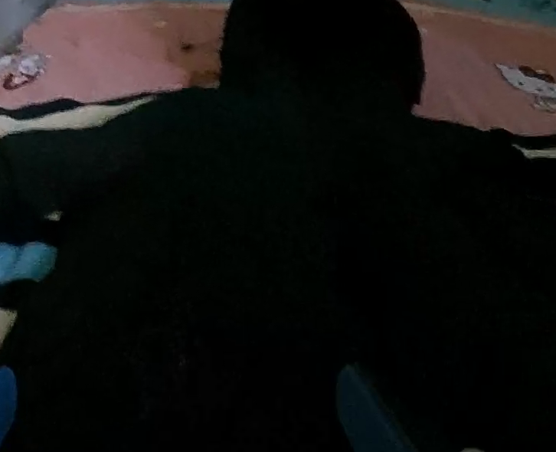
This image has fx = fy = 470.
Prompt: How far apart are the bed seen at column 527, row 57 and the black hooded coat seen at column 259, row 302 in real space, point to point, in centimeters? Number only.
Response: 90.5

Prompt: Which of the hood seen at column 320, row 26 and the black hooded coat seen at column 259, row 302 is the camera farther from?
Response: hood

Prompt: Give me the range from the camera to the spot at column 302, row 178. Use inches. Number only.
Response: 17.7

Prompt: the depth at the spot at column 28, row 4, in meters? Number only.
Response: 1.298

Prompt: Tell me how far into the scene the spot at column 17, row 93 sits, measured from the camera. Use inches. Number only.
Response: 25.2

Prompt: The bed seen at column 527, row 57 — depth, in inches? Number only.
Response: 34.8

